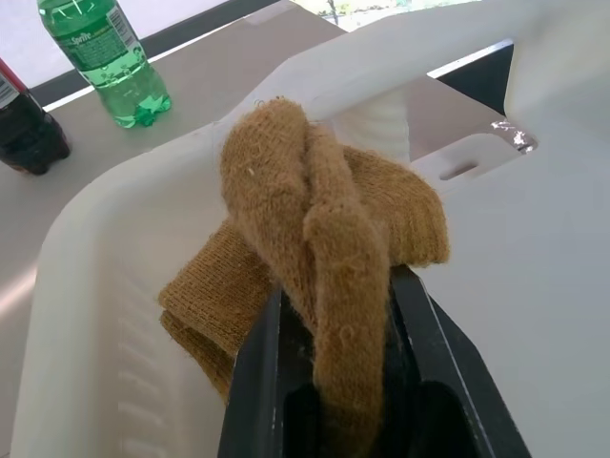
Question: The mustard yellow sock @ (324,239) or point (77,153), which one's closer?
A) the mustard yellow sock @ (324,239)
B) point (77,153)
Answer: A) the mustard yellow sock @ (324,239)

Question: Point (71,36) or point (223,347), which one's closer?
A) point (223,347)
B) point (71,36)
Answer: A) point (223,347)

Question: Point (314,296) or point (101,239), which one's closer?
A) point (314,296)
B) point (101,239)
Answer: A) point (314,296)

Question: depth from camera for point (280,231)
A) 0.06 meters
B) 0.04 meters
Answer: A) 0.06 meters

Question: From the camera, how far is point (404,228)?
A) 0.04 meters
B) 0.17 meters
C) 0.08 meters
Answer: C) 0.08 meters

